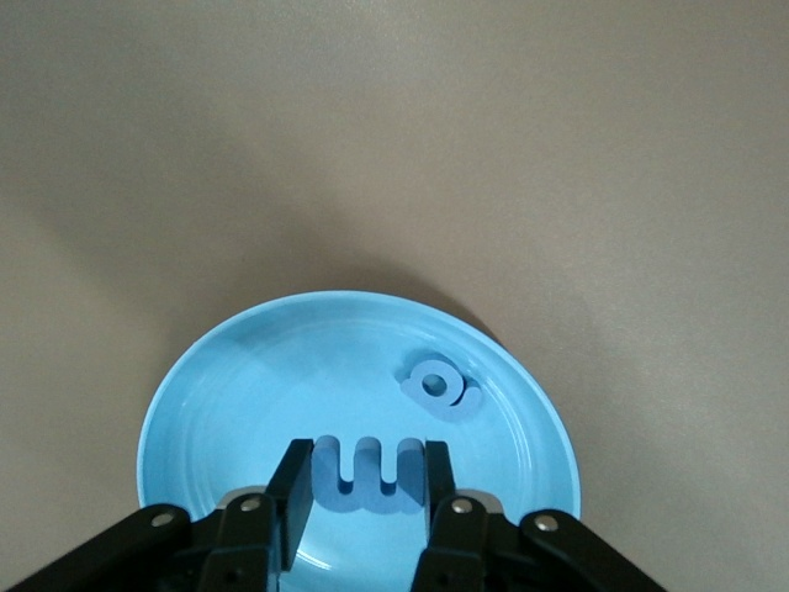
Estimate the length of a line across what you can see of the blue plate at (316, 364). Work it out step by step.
Physical size ≈ 18.3 cm
Edge pixels: (141, 441), (568, 441)
Size in pixels = 568 − 141 = 427 px
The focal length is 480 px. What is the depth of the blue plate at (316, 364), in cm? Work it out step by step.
Depth = focal length × physical size ÷ size in pixels = 480 × 18.3 ÷ 427 = 20.6 cm
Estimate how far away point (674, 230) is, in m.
0.196
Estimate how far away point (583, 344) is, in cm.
21.0
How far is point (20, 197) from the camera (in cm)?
21.5
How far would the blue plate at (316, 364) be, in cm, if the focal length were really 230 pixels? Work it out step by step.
Depth = focal length × physical size ÷ size in pixels = 230 × 18.3 ÷ 427 = 9.9 cm
